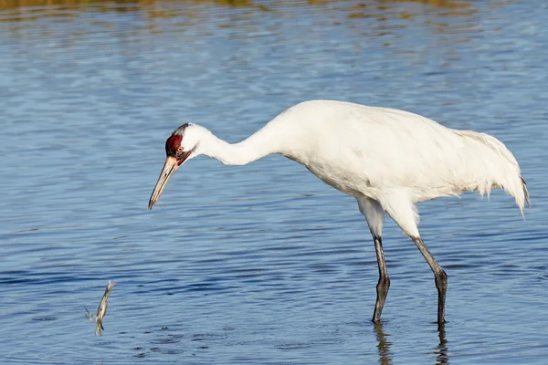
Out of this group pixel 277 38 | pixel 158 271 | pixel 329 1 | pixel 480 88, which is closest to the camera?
pixel 158 271

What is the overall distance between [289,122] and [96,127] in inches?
613

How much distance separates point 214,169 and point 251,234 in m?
5.25

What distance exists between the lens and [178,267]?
2103 cm

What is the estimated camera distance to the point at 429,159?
1831 cm

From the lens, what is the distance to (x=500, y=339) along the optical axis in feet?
55.2

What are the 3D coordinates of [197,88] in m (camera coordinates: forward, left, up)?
(37.81, 1.07, 1.33)

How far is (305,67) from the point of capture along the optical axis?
40.2 meters

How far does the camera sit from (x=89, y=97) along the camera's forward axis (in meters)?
37.8

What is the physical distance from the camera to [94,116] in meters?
34.4

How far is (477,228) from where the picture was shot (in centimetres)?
2248

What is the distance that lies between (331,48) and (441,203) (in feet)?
65.3

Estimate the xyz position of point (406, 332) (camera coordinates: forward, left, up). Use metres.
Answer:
(17.73, -0.88, -0.99)

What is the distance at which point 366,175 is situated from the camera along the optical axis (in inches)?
703

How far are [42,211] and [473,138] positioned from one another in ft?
23.3

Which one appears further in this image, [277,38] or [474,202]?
[277,38]

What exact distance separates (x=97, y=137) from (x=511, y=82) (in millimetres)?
6541

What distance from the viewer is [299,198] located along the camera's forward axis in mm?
25125

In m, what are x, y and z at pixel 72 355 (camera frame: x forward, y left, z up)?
(17.09, 1.28, -1.10)

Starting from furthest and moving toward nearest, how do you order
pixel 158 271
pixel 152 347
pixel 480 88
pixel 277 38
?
pixel 277 38 → pixel 480 88 → pixel 158 271 → pixel 152 347

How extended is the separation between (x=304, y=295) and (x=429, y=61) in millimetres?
21567

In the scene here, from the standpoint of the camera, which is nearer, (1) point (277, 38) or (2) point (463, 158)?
(2) point (463, 158)

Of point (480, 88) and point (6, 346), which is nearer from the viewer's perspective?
point (6, 346)
